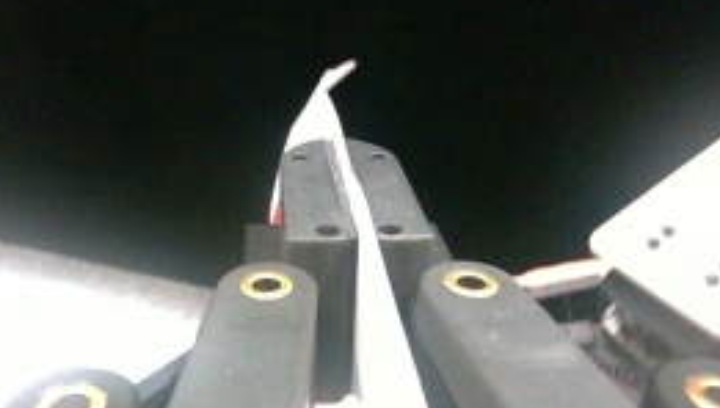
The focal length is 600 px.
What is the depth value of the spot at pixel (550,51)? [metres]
0.908 m
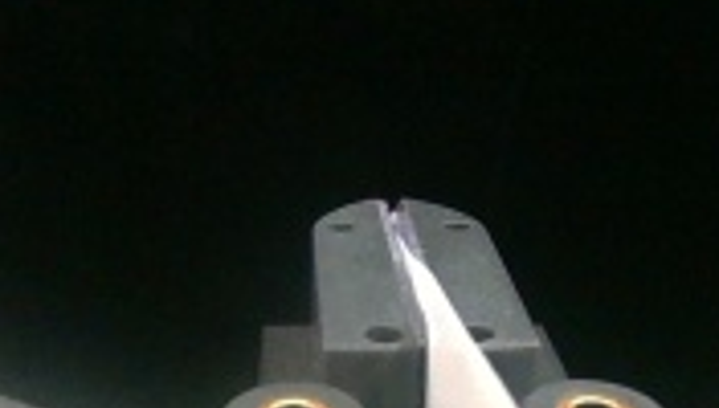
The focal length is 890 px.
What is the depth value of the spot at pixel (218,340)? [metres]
1.111 m
